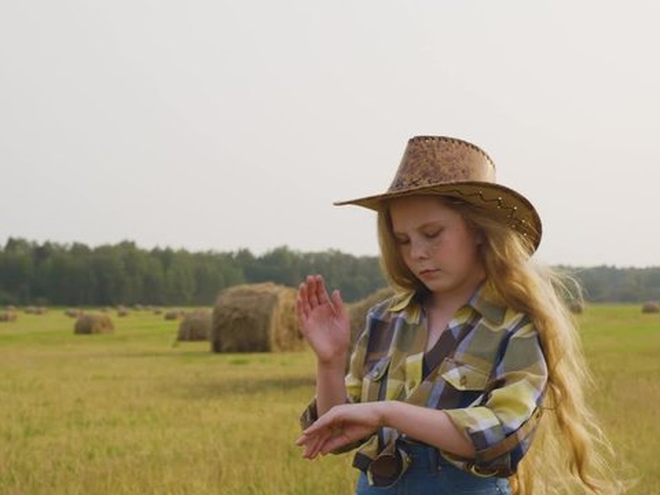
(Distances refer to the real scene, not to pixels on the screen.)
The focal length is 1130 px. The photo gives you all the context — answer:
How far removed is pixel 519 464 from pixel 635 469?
4401 millimetres

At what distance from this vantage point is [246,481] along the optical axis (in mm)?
7184

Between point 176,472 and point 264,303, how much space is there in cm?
1752

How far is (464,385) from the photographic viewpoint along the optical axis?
3.23 m

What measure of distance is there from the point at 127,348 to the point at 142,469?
19071 mm

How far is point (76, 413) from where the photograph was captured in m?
11.6

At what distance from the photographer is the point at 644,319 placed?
4248 centimetres

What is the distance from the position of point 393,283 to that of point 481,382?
540 millimetres

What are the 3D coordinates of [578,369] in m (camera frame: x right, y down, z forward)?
(0.76, 0.37, 3.43)

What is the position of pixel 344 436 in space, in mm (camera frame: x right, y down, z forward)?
(39, 514, 3082)

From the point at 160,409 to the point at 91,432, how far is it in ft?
6.08

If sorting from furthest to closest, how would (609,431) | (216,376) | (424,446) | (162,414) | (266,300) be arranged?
(266,300), (216,376), (162,414), (609,431), (424,446)

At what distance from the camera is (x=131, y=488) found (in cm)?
701

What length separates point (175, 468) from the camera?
785 centimetres

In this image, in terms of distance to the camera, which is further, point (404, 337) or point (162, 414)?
point (162, 414)

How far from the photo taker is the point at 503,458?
312cm

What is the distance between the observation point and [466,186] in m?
3.33

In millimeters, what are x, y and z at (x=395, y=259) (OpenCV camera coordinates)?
(209, 37, 3625)

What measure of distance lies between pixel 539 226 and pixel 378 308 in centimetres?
58

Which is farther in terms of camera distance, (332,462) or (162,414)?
(162,414)

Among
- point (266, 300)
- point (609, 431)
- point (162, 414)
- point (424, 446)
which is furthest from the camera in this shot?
point (266, 300)

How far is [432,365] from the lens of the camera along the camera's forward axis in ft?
10.9
